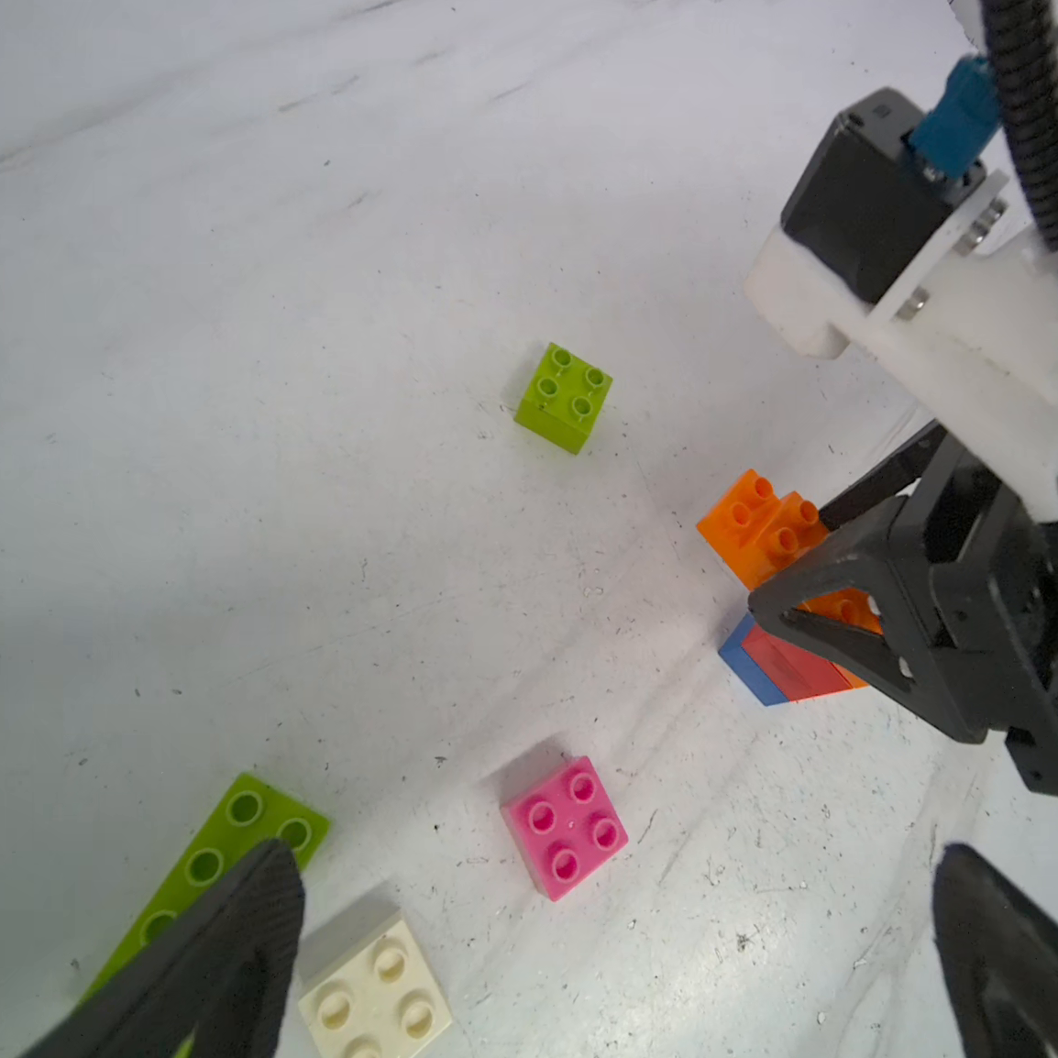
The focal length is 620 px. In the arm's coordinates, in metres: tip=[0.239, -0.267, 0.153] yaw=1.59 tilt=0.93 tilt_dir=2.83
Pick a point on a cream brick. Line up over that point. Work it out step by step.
Cream brick: at (371, 997)
Where the gripper would land: (466, 829)
Gap right in the image ≈ -0.026 m
Gap up in the image ≈ -0.039 m
Image right, in the arm's axes = (cos(yaw), sin(yaw)) = (cos(1.59), sin(1.59)) = (-0.019, 1.000)
Image up, in the arm's axes = (-sin(yaw), cos(yaw)) = (-1.000, -0.019)
Move = gap right × image right + gap up × image up = -0.026 × (-0.019, 1.000) + (-0.039) × (-1.000, -0.019) = (0.039, -0.025) m
New position = tip + move = (0.239, -0.267) + (0.039, -0.025) = (0.278, -0.292) m
Length of the move = √(0.039² + (-0.025)²) = 0.046 m
Lined up already (within 0.02 m)? 0.046 ≥ 0.02, so no
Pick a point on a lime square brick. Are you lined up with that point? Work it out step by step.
Lime square brick: at (561, 396)
Where the gripper would land: (466, 829)
Gap right in the image ≈ 0.022 m
Gap up in the image ≈ 0.154 m
Image right, in the arm's axes = (cos(yaw), sin(yaw)) = (cos(1.59), sin(1.59)) = (-0.019, 1.000)
Image up, in the arm's axes = (-sin(yaw), cos(yaw)) = (-1.000, -0.019)
Move = gap right × image right + gap up × image up = 0.022 × (-0.019, 1.000) + 0.154 × (-1.000, -0.019) = (-0.154, 0.019) m
New position = tip + move = (0.239, -0.267) + (-0.154, 0.019) = (0.085, -0.248) m
Length of the move = √((-0.154)² + 0.019²) = 0.155 m
Lined up (within 0.02 m)? 0.155 ≥ 0.02, so no
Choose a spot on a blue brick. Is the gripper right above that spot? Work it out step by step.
Blue brick: at (741, 662)
Where the gripper would land: (466, 829)
Gap right in the image ≈ 0.107 m
Gap up in the image ≈ 0.058 m
Image right, in the arm's axes = (cos(yaw), sin(yaw)) = (cos(1.59), sin(1.59)) = (-0.019, 1.000)
Image up, in the arm's axes = (-sin(yaw), cos(yaw)) = (-1.000, -0.019)
Move = gap right × image right + gap up × image up = 0.107 × (-0.019, 1.000) + 0.058 × (-1.000, -0.019) = (-0.060, 0.106) m
New position = tip + move = (0.239, -0.267) + (-0.060, 0.106) = (0.179, -0.161) m
Length of the move = √((-0.060)² + 0.106²) = 0.122 m
Lined up (within 0.02 m)? 0.122 ≥ 0.02, so no
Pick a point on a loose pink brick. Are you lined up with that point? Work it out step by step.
Loose pink brick: at (565, 827)
Where the gripper would land: (466, 829)
Gap right in the image ≈ 0.029 m
Gap up in the image ≈ 0.000 m
Image right, in the arm's axes = (cos(yaw), sin(yaw)) = (cos(1.59), sin(1.59)) = (-0.019, 1.000)
Image up, in the arm's axes = (-sin(yaw), cos(yaw)) = (-1.000, -0.019)
Move = gap right × image right + gap up × image up = 0.029 × (-0.019, 1.000) + 0.000 × (-1.000, -0.019) = (-0.001, 0.029) m
New position = tip + move = (0.239, -0.267) + (-0.001, 0.029) = (0.238, -0.238) m
Length of the move = √((-0.001)² + 0.029²) = 0.029 m
Lined up (within 0.02 m)? 0.029 ≥ 0.02, so no
